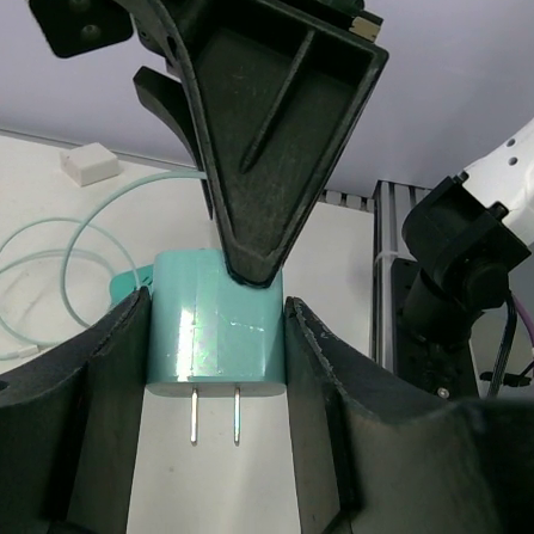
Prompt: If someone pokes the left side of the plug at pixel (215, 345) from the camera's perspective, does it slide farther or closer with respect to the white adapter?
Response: farther

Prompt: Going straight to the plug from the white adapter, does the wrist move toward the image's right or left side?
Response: right

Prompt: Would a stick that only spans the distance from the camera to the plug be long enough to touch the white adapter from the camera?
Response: no

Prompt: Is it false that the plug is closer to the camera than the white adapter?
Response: no

